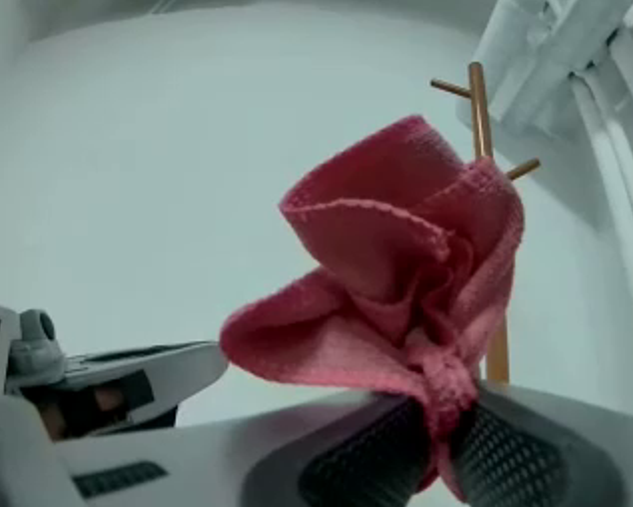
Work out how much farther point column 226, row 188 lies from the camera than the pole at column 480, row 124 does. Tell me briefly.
50.2 cm more distance.

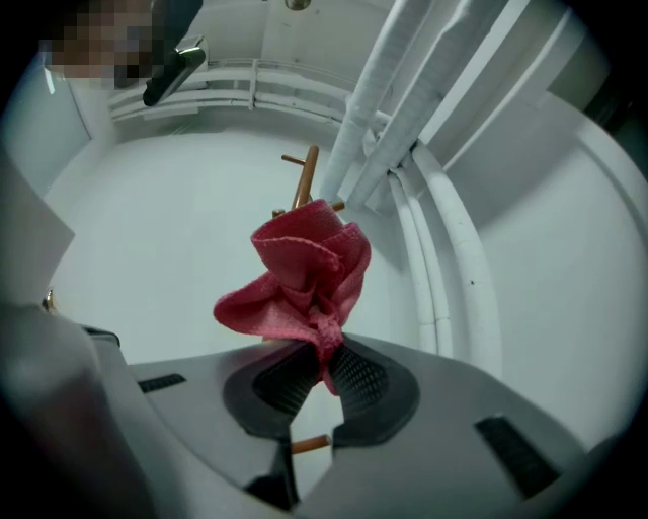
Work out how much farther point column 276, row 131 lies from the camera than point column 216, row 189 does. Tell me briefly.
44.4 cm more distance.

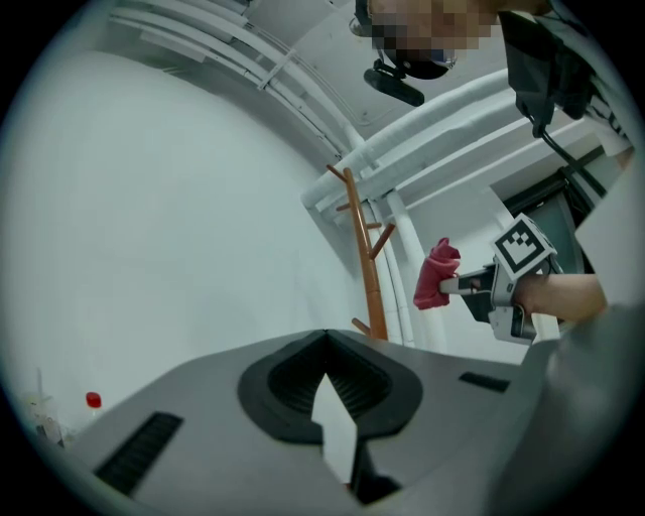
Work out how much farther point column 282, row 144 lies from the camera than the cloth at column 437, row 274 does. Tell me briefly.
88.9 cm more distance.

